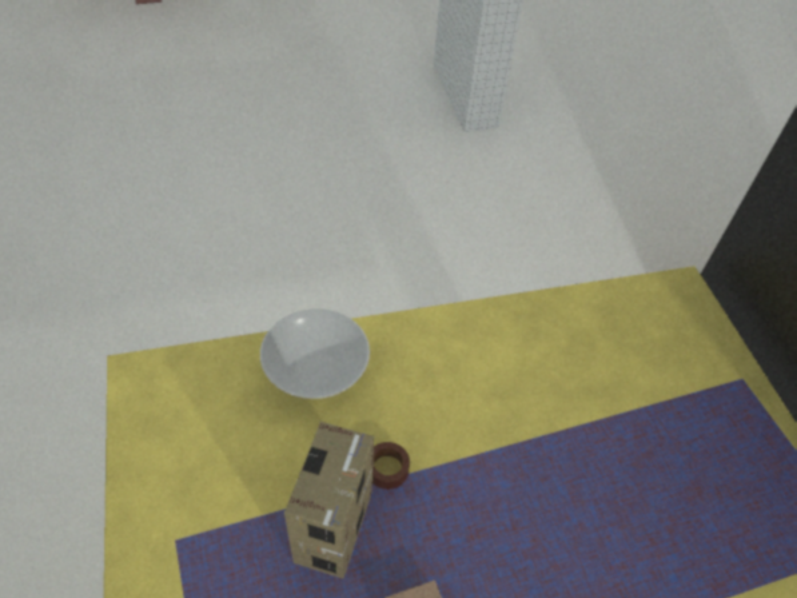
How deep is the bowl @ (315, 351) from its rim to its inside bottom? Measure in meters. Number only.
0.035
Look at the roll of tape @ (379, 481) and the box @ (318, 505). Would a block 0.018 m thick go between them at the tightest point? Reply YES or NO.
NO
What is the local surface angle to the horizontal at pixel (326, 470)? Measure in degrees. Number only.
0
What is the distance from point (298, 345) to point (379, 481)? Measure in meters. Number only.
0.205
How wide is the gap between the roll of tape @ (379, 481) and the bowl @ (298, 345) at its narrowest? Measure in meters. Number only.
0.071
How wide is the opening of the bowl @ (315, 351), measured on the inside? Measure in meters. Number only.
0.123
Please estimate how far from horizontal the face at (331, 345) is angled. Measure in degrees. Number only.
35
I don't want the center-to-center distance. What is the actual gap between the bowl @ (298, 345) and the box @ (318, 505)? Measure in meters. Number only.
0.081
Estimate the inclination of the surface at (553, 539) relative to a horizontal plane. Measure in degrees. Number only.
0
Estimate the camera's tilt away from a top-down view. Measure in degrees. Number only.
40
